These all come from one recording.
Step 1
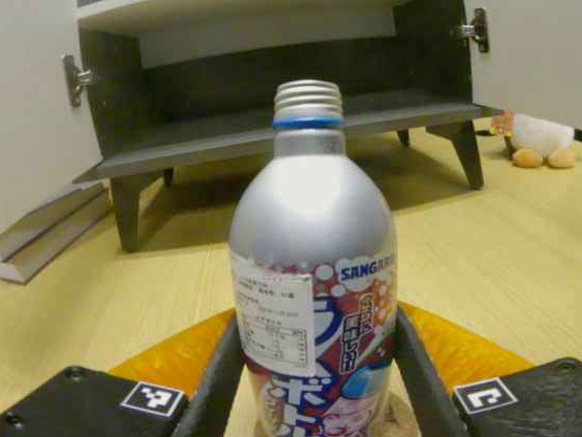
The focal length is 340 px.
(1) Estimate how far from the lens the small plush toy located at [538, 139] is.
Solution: 14.2 inches, roughly.
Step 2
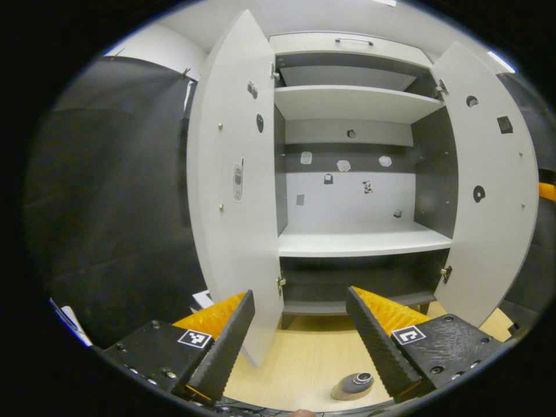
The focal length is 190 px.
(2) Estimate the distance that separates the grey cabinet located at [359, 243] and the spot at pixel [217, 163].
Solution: Roughly 14.3 inches.
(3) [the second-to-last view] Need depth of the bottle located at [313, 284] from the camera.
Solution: Depth: 3.7 inches.
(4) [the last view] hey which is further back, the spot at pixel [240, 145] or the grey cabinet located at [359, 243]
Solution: The grey cabinet located at [359, 243], I'd say.
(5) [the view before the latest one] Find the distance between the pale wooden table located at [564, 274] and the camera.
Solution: Maybe 8.3 inches.
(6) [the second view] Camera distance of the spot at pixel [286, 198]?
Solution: Depth: 25.3 inches.
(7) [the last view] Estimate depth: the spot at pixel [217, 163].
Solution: About 6.8 inches from the camera.
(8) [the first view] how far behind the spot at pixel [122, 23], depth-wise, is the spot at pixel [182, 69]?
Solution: 6.7 inches behind.
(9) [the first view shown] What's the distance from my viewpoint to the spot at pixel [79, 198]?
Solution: It's roughly 17.1 inches from the lens.
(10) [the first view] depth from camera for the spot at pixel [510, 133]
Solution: I'd say 15.7 inches.
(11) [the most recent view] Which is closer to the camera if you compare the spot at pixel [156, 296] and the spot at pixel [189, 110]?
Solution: The spot at pixel [156, 296] is in front.
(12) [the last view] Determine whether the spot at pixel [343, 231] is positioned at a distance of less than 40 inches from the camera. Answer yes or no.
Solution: yes
